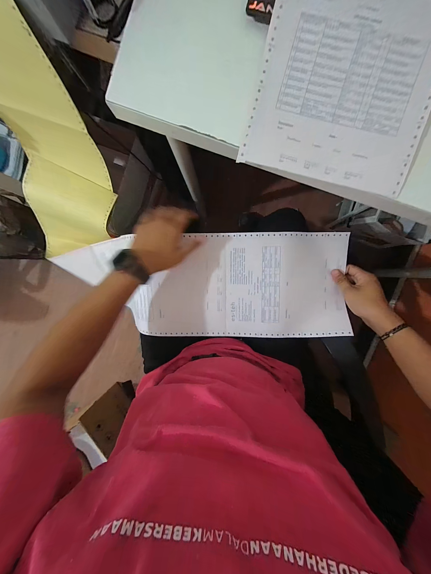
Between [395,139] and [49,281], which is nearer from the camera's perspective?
[395,139]

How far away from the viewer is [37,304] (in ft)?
3.647

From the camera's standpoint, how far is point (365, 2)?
0.264 metres

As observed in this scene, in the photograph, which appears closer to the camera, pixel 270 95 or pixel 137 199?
pixel 270 95

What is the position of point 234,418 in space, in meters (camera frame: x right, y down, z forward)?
(0.027, 0.181, 0.274)

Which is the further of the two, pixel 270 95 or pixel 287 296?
pixel 287 296

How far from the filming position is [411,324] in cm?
78.3

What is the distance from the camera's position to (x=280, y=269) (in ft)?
1.478

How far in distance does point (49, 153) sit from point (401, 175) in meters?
0.793

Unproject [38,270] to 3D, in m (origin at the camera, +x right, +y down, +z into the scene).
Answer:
(-0.931, -0.085, 1.048)

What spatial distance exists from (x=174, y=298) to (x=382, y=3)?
0.553 m

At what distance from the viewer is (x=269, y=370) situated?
17.58 inches

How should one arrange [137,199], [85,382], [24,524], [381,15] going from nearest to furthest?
[24,524] → [381,15] → [137,199] → [85,382]

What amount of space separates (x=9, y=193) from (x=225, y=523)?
1.167 meters

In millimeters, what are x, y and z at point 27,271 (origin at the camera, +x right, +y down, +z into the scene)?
(-958, -79, 1015)

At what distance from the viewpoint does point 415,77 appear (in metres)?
0.271

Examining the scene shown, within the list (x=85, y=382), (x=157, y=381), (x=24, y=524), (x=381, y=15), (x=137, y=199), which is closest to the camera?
(x=24, y=524)

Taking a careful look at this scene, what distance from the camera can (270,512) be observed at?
18.5 cm

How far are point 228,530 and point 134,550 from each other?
0.077m

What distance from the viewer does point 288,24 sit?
0.886 ft

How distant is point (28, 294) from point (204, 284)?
1145 millimetres

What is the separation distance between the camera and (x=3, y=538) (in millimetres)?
167

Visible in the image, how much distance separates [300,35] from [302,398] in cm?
67.7
